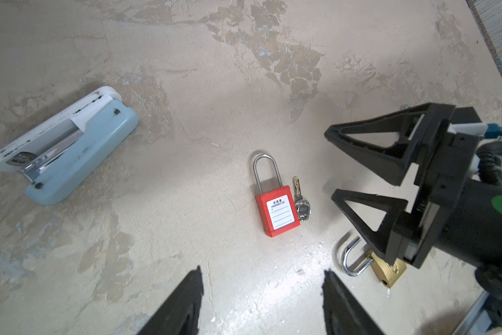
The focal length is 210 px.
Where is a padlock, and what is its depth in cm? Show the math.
Pixel: (279, 215)
Edges: (262, 154), (283, 232)
Apparent size = sqrt((283 - 262)^2 + (232 - 154)^2) = 81 px
Actual size: about 9.0 cm
Depth = focal length * actual size / apparent size = 210 * 9.0 / 81 = 23.3 cm
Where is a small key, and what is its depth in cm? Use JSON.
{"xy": [302, 204], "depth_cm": 26.4}
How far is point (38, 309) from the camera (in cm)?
17.7
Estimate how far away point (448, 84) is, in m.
0.402
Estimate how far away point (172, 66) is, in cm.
24.4
